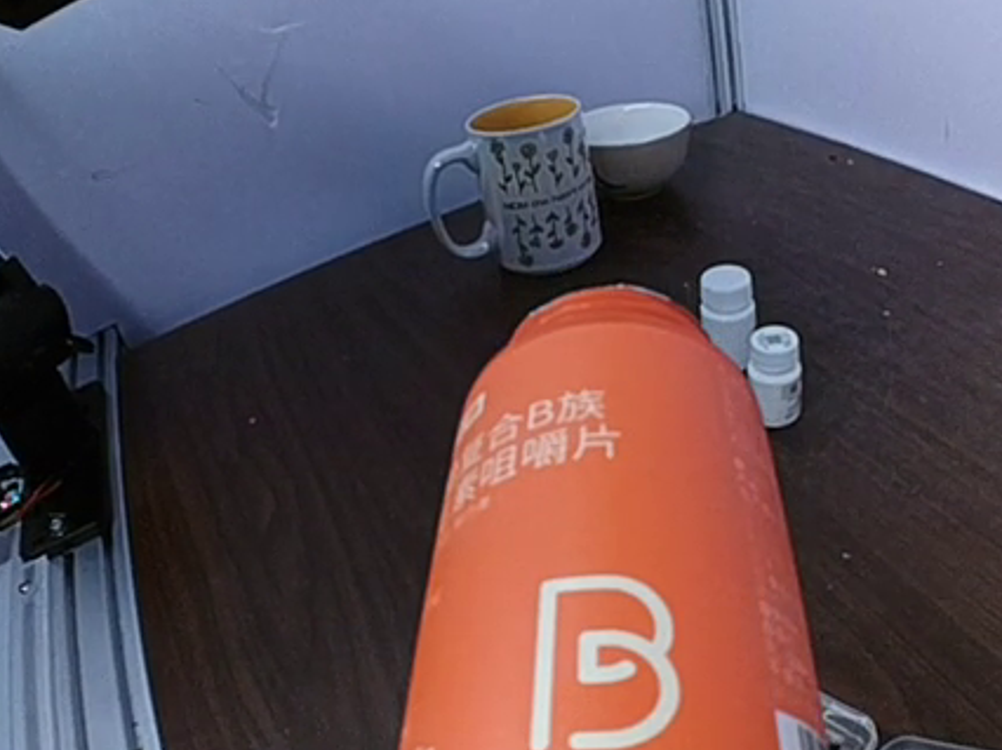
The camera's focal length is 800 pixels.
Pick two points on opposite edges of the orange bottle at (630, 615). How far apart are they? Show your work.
Real size: about 4.5 cm
Endpoints: (424, 615), (803, 615)
Size in pixels = 803 - 424 = 379 px
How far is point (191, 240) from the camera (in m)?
0.674
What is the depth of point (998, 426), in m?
0.403
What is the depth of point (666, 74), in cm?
87.8
